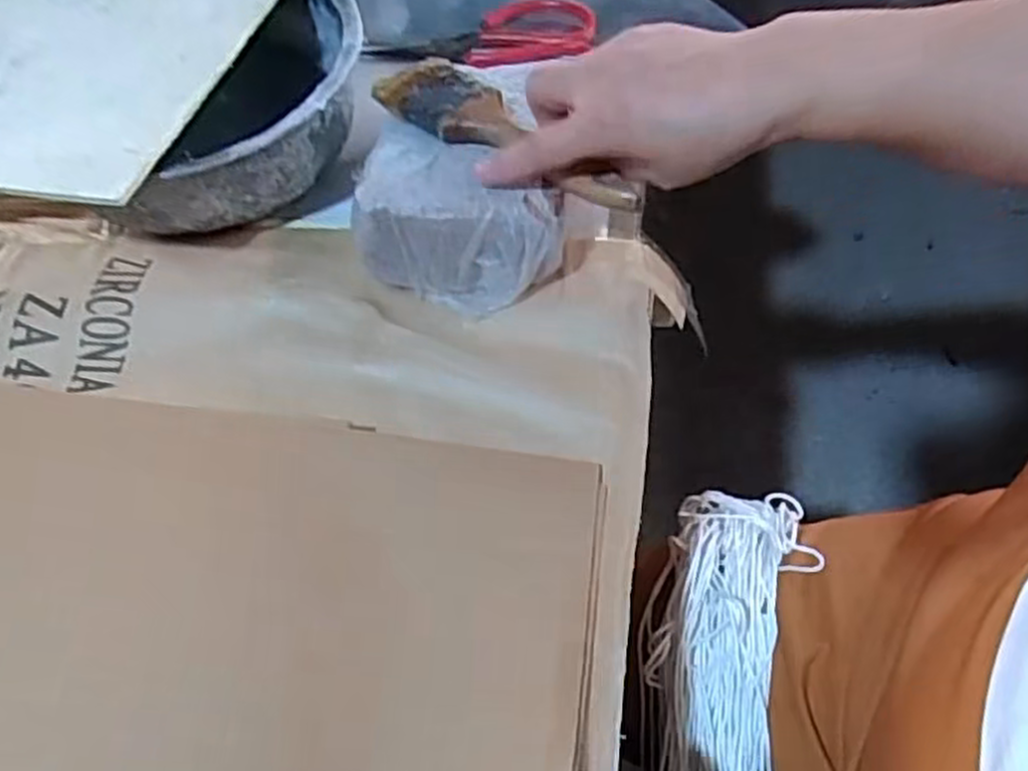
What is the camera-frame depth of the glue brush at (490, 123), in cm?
44.2
